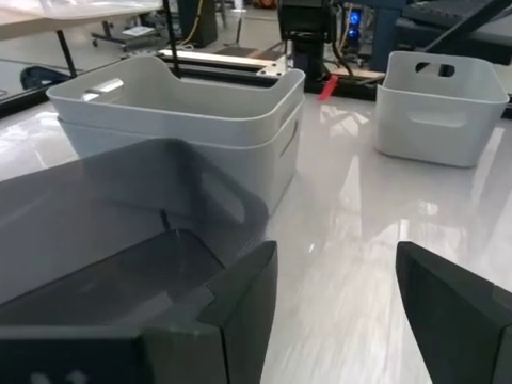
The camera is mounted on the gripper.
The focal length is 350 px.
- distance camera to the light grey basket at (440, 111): 14 inches
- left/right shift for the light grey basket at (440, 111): right 5 inches
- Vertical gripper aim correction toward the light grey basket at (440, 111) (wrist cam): up
